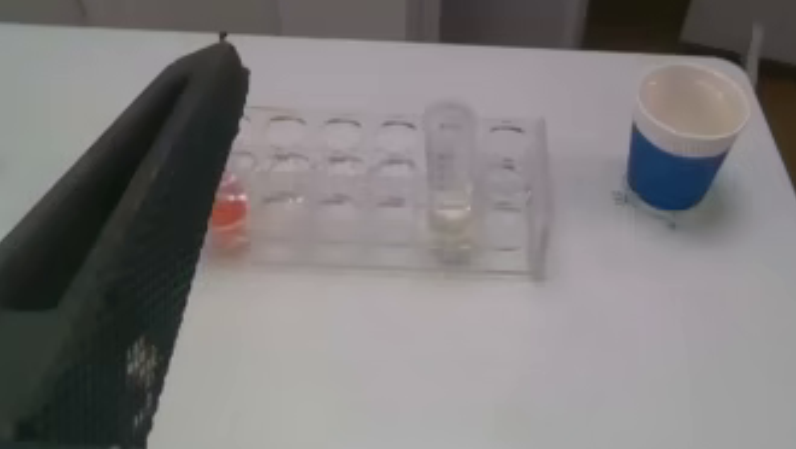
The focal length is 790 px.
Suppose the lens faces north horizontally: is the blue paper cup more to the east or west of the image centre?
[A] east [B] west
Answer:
A
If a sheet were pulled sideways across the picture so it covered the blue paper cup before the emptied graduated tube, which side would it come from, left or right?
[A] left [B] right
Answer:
B
